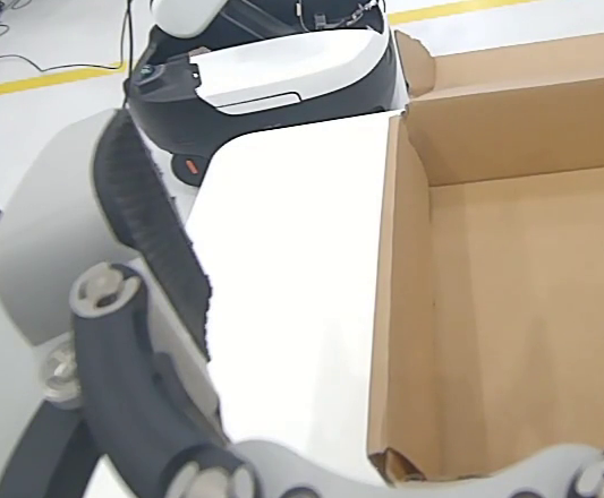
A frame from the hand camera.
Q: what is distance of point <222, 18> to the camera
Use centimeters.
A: Approximately 138.6 cm.
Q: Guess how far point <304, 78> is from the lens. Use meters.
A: Approximately 1.245 m.
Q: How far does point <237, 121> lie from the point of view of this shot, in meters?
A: Approximately 1.313 m.
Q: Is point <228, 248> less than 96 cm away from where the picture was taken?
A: Yes.
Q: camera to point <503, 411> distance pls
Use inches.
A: Approximately 10.6 in.
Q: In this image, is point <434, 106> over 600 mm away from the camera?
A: No.
